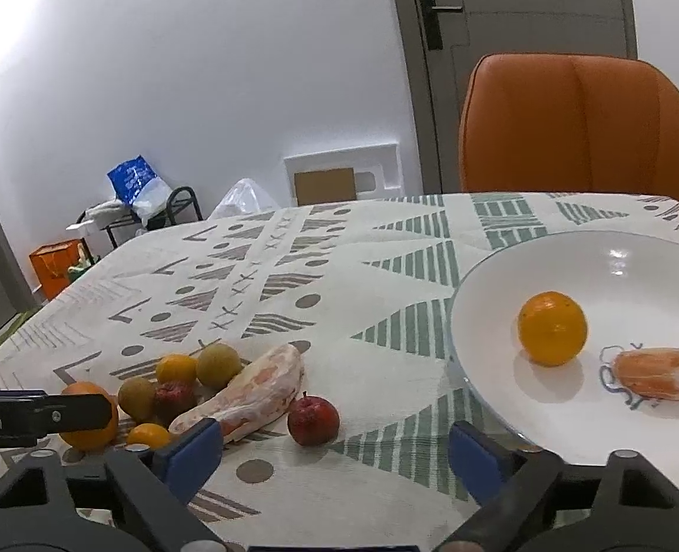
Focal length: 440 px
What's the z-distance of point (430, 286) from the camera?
Roughly 0.301 m from the viewpoint.
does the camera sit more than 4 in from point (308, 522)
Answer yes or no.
Yes.
